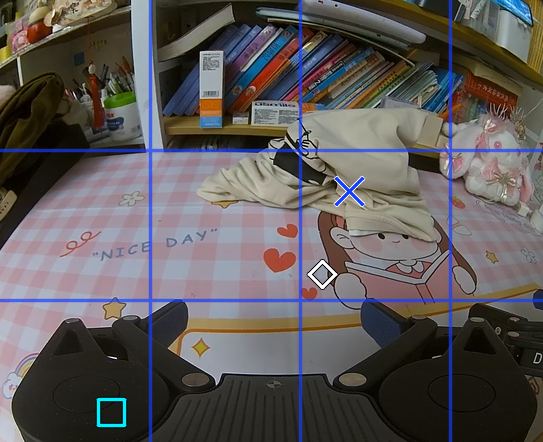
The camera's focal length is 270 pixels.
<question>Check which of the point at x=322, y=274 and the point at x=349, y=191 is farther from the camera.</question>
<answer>the point at x=349, y=191</answer>
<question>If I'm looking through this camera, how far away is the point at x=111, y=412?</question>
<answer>3.9 centimetres</answer>
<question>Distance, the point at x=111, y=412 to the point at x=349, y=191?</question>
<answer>34.3 centimetres</answer>
